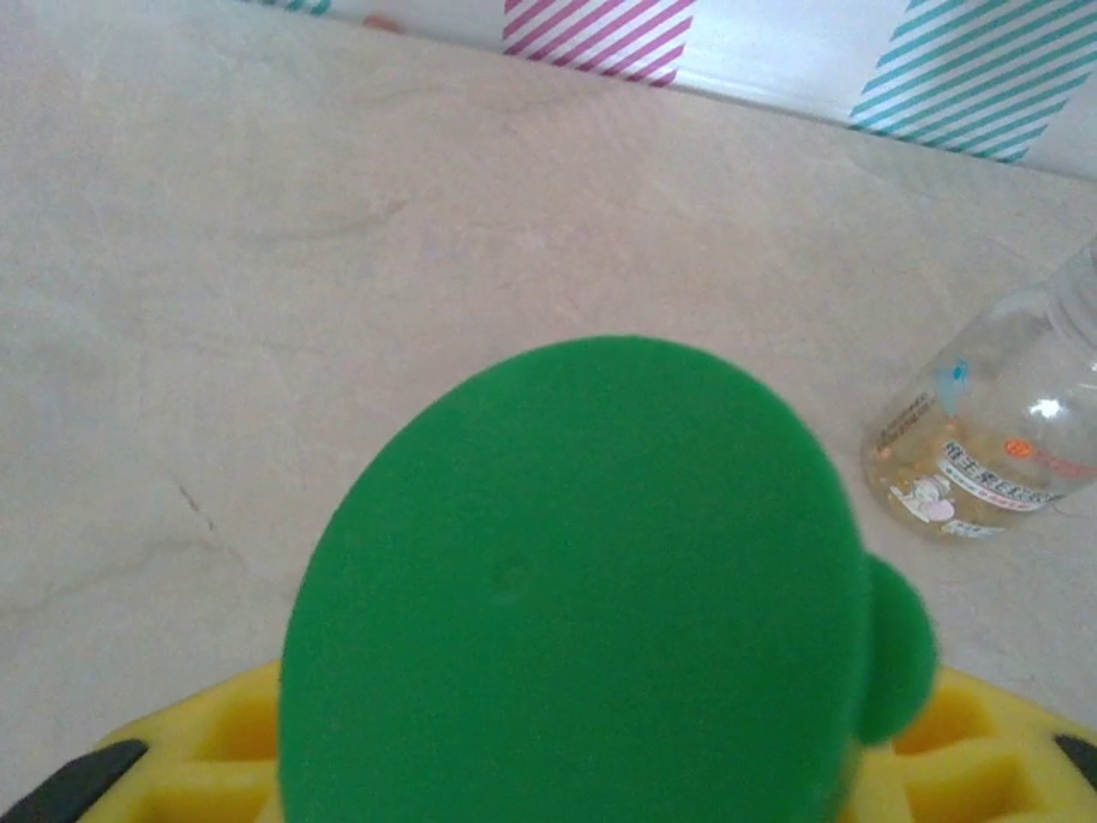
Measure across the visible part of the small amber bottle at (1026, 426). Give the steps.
Real size: about 5.1 cm
Endpoints: (962, 331), (1071, 493)
Size in pixels = sqrt((1071 - 962)^2 + (493 - 331)^2) = 195 px
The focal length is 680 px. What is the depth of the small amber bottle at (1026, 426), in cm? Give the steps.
Depth = focal length * real size / size in pixels = 680 * 5.1 / 195 = 17.8 cm
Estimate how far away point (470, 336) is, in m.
0.236
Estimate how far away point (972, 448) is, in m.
0.180
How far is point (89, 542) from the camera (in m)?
0.184
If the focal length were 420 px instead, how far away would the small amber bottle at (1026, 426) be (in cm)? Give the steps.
Depth = focal length * real size / size in pixels = 420 * 5.1 / 195 = 11.0 cm
